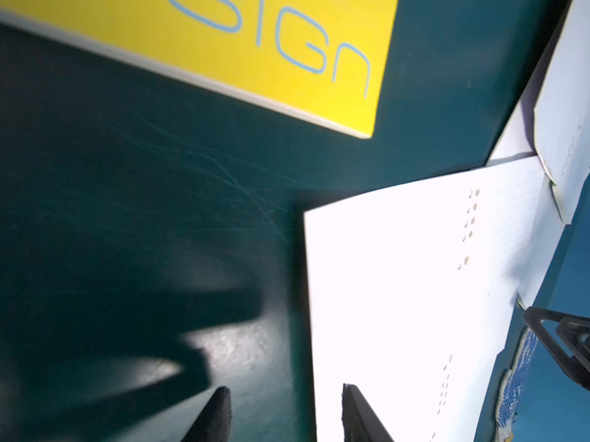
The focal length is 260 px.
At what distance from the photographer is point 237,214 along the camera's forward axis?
0.090m

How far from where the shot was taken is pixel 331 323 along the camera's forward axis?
0.123 metres

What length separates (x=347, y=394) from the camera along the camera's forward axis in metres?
0.084

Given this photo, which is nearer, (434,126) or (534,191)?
(434,126)

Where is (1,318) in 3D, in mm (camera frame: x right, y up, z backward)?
(-72, -22, -60)

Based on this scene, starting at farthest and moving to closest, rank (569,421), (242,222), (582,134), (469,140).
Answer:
(569,421) > (582,134) > (469,140) > (242,222)

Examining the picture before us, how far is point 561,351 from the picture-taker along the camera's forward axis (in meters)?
0.256

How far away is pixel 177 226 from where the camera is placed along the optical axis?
0.080 meters

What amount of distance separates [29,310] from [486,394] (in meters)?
0.475

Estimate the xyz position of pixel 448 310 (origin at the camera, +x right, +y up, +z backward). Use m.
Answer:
(0.119, -0.066, -0.203)

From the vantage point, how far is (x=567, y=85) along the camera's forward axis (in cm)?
22.7

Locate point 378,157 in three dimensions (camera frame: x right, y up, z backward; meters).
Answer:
(0.039, 0.027, -0.125)

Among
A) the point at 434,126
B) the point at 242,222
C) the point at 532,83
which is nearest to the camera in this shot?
the point at 242,222

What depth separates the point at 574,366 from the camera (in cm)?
23.8

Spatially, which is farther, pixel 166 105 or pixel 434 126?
pixel 434 126

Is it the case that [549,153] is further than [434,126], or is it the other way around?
[549,153]

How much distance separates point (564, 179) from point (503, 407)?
1.112 ft

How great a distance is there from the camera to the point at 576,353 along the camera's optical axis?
0.752ft

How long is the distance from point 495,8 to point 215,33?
168 mm

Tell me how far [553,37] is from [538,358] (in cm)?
56.1

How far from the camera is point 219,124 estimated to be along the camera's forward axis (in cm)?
8.1

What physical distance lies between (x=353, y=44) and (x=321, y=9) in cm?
1.7
